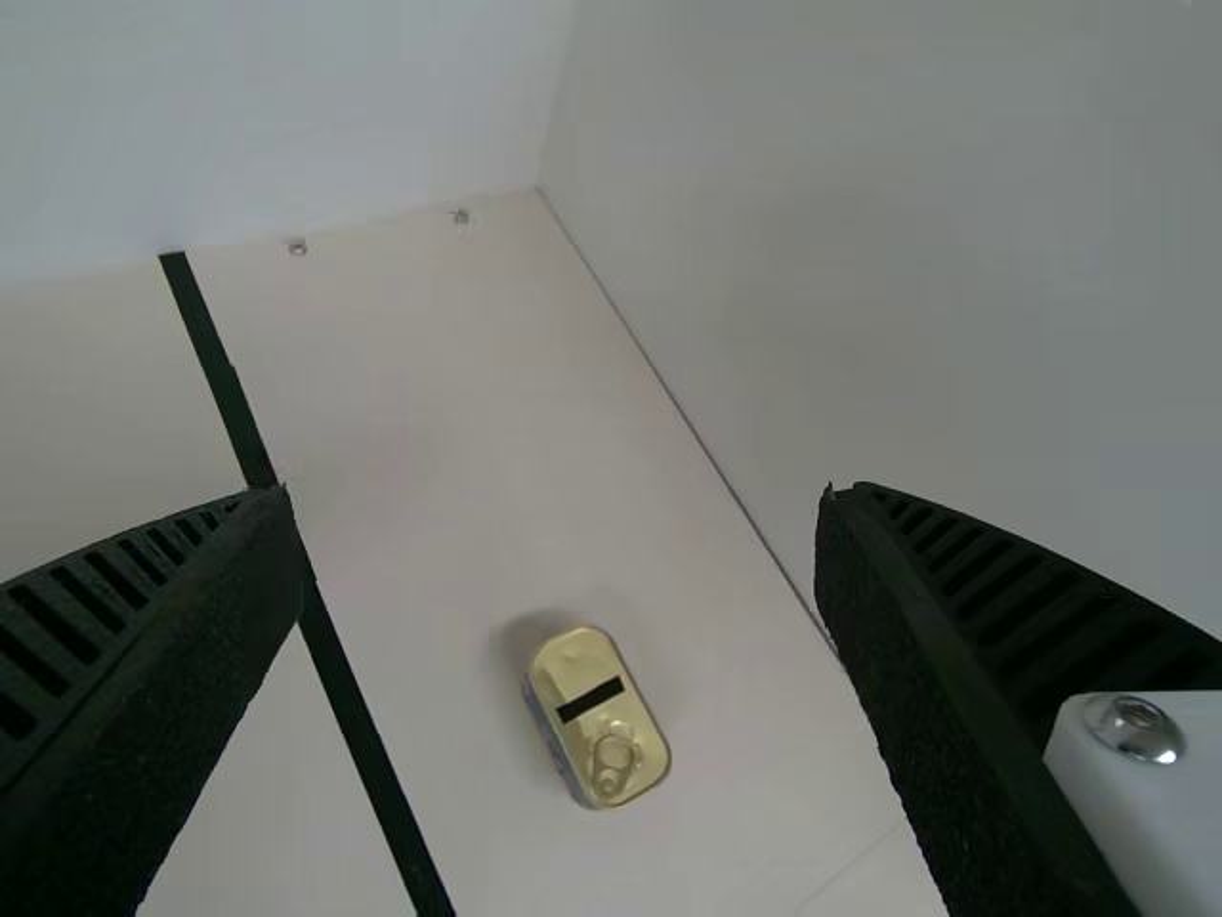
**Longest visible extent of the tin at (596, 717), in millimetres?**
Probably 101 mm.

